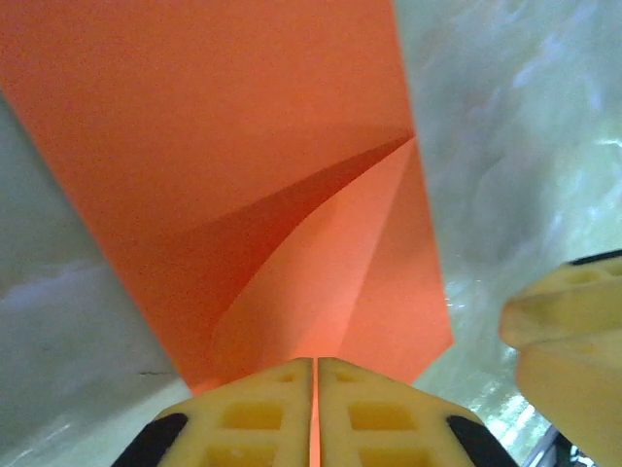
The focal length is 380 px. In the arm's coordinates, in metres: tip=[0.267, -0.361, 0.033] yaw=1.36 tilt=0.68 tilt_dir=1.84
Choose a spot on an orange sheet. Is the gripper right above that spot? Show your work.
Orange sheet: pixel (227, 141)
Spot straight below the gripper: (276, 323)
Gap right in the picture ≈ -0.013 m
Gap up in the picture ≈ 0.051 m
Picture right, in the arm's axes = (cos(yaw), sin(yaw)) = (cos(1.36), sin(1.36)) = (0.209, 0.978)
Picture up, in the arm's axes = (-sin(yaw), cos(yaw)) = (-0.978, 0.209)
Move = gap right × picture right + gap up × picture up = -0.013 × (0.209, 0.978) + 0.051 × (-0.978, 0.209) = (-0.053, -0.002) m
Goal = tip + move = (0.267, -0.361) + (-0.053, -0.002) = (0.214, -0.363) m
Length of the move = √((-0.053)² + (-0.002)²) = 0.053 m
Lined up (within 0.02 m)? 0.053 ≥ 0.02, so no
